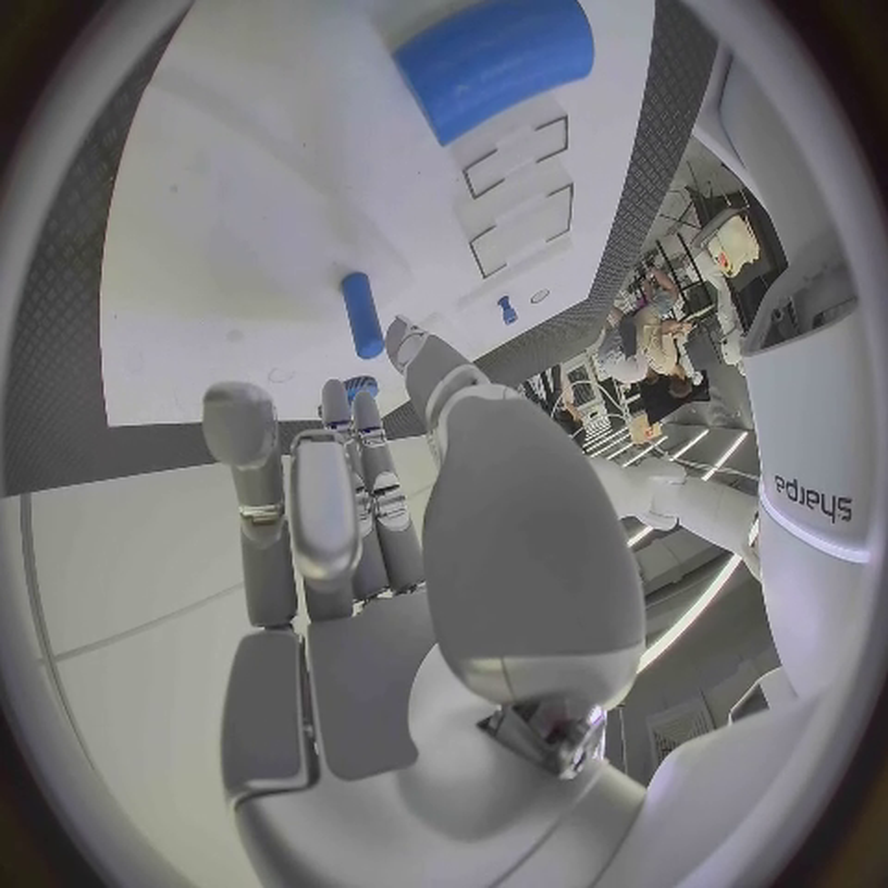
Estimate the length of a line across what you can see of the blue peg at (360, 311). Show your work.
True size ≈ 4.5 cm
Edge pixels: (351, 273), (372, 357)
Size in pixels = √((372 − 351)² + (357 − 273)²) = 87 px
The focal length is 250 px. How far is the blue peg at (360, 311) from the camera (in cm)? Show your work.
Distance from the camera = focal length × true size ÷ size in pixels = 250 × 4.5 ÷ 87 = 12.9 cm
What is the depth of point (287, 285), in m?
0.116
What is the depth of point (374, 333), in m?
0.123
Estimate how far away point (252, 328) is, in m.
0.127
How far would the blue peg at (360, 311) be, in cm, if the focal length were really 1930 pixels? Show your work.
Distance from the camera = focal length × true size ÷ size in pixels = 1930 × 4.5 ÷ 87 = 99.8 cm
